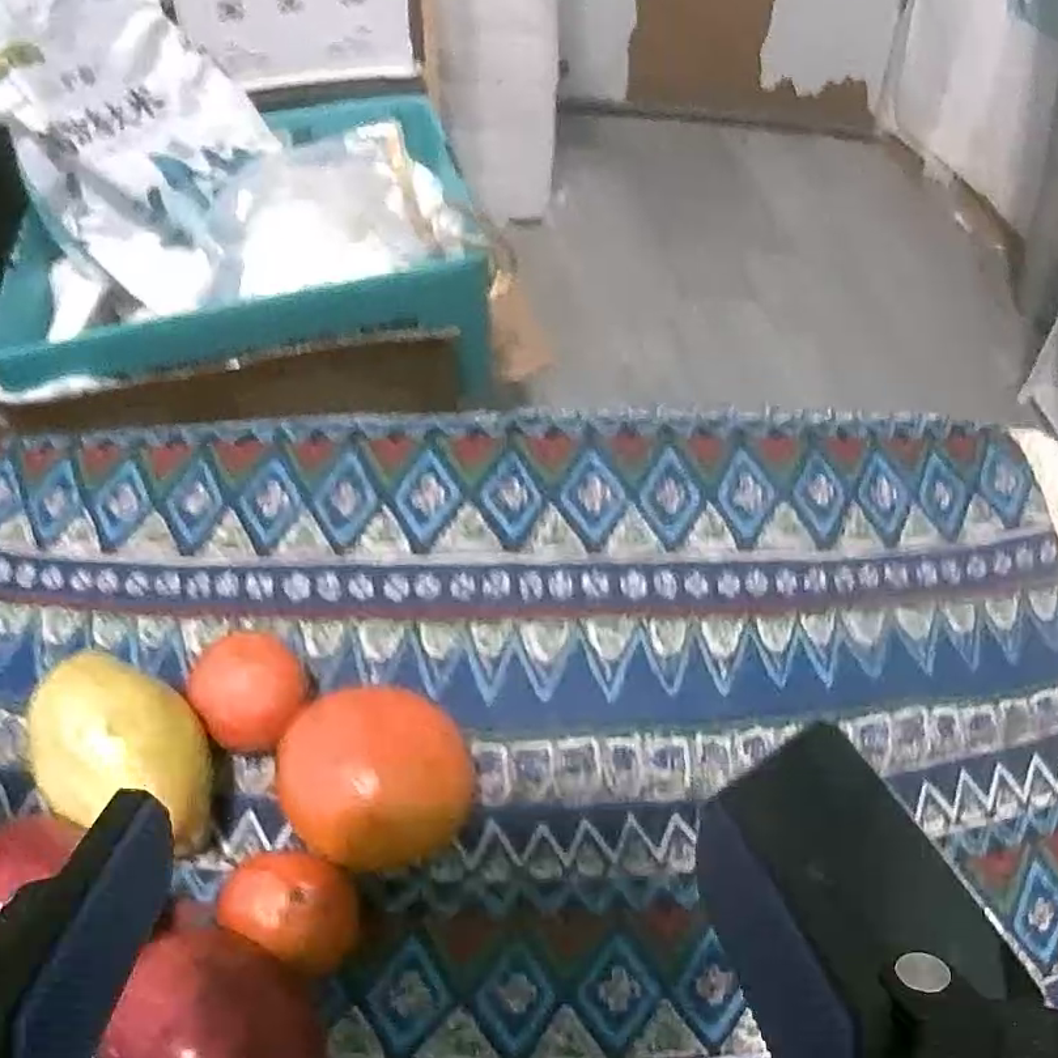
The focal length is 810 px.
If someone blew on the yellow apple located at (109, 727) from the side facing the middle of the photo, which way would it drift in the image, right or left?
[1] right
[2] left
[2]
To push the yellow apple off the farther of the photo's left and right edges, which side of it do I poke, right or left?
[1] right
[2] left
[2]
